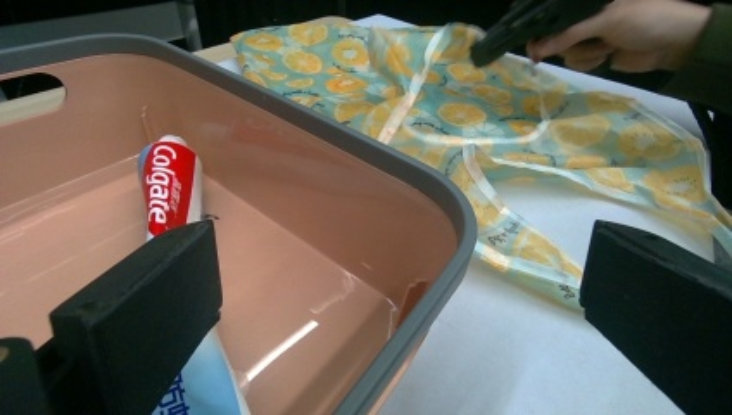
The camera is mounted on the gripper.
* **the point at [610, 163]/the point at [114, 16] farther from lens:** the point at [114, 16]
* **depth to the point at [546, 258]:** 238 millimeters
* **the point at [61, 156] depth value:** 244 millimeters
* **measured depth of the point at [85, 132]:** 248 millimeters
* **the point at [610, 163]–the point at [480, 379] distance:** 260 millimeters
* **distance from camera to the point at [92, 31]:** 1348 millimeters
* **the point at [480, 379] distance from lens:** 185 millimeters
